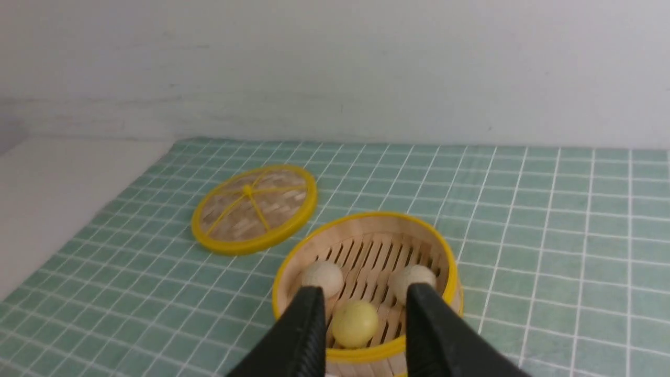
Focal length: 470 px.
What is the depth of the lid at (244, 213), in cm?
79.5
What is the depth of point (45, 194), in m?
1.114
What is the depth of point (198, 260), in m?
0.768
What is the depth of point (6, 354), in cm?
71.3
